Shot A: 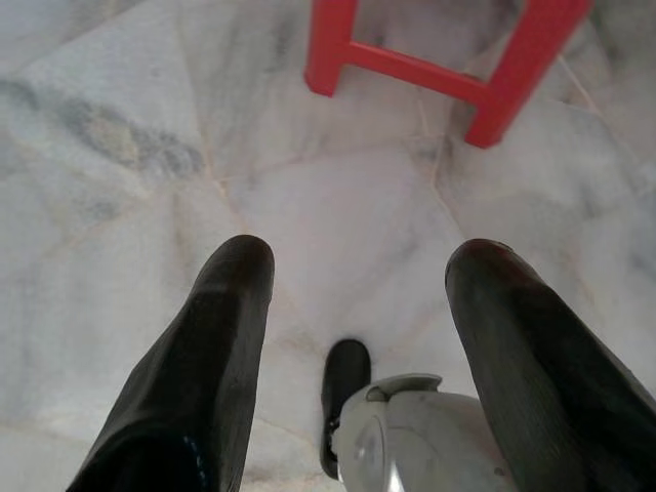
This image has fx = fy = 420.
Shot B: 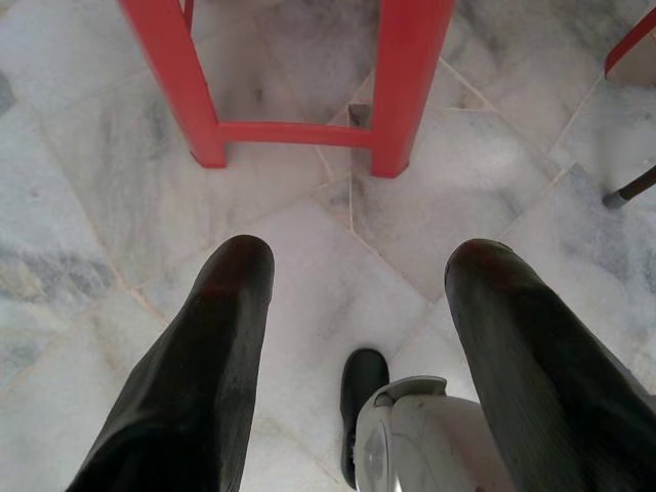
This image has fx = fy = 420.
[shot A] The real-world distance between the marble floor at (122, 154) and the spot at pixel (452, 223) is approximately 53.9 centimeters.
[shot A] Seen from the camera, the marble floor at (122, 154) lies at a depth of 66.8 centimeters.
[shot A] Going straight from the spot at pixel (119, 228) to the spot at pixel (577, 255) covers 72.4 centimeters.
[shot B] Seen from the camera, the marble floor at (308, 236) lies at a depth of 64.2 centimeters.
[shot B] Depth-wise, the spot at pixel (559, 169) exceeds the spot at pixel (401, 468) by 40.4 centimeters.
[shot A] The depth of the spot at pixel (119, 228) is 65.0 centimeters.
